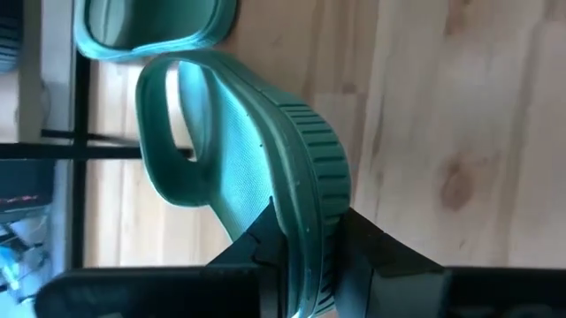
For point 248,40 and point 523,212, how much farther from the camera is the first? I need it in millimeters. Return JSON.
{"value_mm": 100}
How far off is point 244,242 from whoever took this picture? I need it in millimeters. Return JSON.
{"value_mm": 69}
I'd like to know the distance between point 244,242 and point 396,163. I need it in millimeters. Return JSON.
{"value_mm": 162}
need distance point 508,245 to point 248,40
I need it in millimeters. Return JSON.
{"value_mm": 254}
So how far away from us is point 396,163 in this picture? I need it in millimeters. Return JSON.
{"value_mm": 203}
